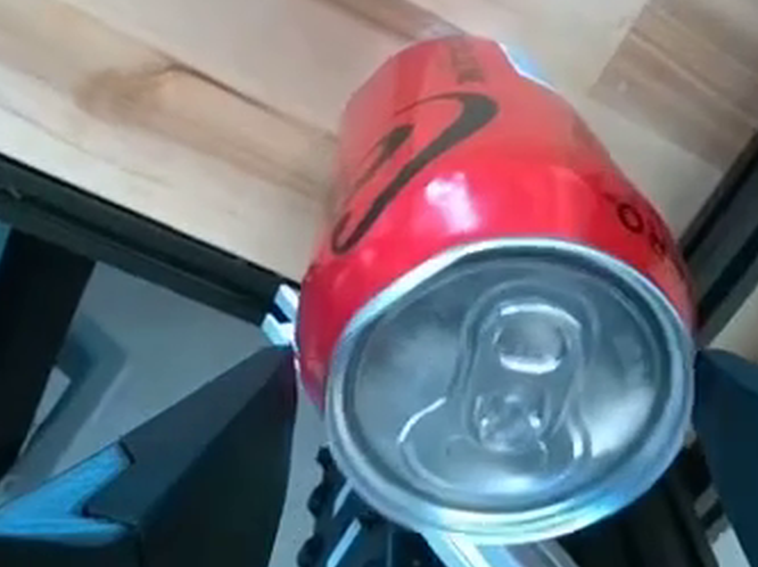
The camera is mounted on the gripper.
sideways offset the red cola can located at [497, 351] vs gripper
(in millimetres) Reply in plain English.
That's 3 millimeters left.
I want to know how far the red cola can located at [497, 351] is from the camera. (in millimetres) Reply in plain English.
Roughly 107 millimeters from the viewpoint.
